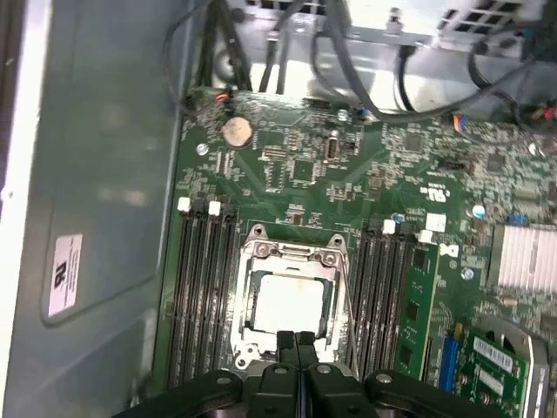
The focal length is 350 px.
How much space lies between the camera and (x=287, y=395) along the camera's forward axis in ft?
0.31

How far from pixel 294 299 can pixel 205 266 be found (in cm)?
6.5

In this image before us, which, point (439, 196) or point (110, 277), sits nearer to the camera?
point (110, 277)

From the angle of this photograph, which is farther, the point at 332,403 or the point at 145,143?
the point at 145,143

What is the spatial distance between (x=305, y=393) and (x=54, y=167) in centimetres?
11.1

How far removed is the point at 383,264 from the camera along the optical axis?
9.37 inches

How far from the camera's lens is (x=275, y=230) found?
24.2cm

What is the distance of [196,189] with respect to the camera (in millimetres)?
243

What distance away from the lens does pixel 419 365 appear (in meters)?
0.21

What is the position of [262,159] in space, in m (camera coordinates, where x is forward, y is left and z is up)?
(0.242, 0.010, 0.037)

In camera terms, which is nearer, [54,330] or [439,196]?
[54,330]

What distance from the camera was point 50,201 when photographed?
11.9 cm

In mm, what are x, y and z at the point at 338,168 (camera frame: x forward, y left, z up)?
(241, -43, 31)

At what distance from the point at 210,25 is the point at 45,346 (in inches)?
9.08

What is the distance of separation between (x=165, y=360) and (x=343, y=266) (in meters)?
0.14

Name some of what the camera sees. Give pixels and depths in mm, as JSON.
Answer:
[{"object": "grey case wall", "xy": [105, 173], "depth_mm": 154}, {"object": "white sticker", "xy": [64, 273], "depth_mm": 134}, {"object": "green board", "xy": [295, 166], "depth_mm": 241}, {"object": "cpu cover", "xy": [291, 254], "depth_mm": 236}]

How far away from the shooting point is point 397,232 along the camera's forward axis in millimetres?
227

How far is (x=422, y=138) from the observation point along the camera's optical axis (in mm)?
239
